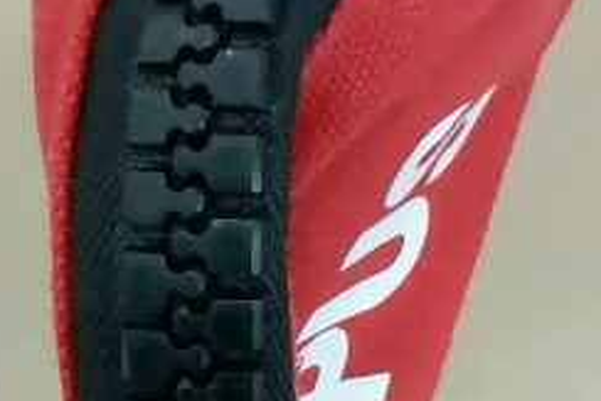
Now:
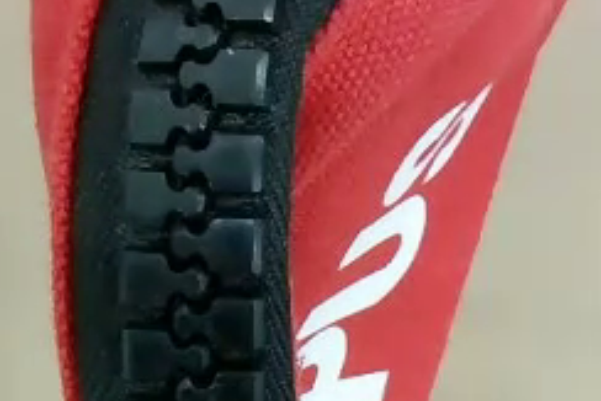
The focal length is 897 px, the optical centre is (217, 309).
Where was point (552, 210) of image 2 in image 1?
[579, 335]
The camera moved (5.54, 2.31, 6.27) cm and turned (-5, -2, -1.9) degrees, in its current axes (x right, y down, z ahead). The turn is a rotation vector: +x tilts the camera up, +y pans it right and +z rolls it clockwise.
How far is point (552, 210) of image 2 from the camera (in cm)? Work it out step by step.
Same point in image 1: (579, 335)
Lens distortion: too large to triangulate
Depth by eye ≈ 34.3 cm
